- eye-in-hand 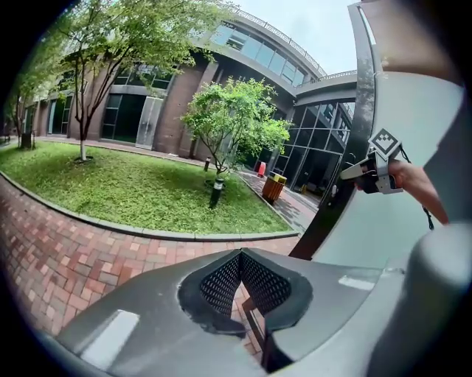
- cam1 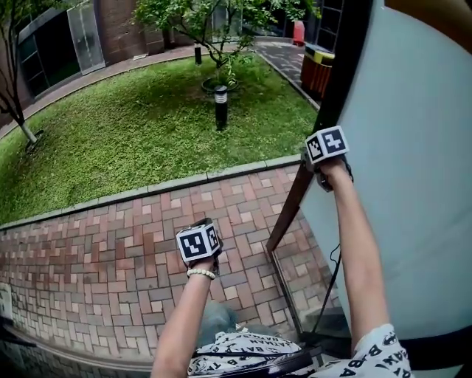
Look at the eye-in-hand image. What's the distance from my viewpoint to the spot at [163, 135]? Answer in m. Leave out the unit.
4.54
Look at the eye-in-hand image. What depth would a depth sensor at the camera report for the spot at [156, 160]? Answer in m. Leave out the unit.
3.36
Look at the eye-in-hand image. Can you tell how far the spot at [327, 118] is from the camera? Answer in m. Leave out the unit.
3.81
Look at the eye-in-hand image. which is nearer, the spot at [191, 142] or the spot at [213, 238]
spot at [213, 238]
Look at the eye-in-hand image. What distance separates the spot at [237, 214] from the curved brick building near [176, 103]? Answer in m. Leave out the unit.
5.82
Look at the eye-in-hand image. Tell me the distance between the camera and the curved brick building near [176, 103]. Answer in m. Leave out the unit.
4.12
